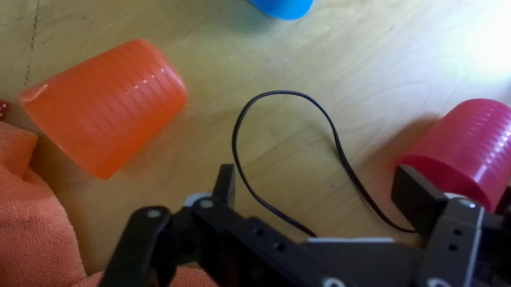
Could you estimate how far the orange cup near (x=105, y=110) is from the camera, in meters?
Approx. 0.179 meters.
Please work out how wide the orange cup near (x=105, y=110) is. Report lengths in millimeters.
Approx. 86 millimeters.
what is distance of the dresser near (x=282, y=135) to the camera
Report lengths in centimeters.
Approx. 26.2 centimeters.
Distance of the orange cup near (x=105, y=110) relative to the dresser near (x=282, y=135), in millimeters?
Approx. 142 millimeters.
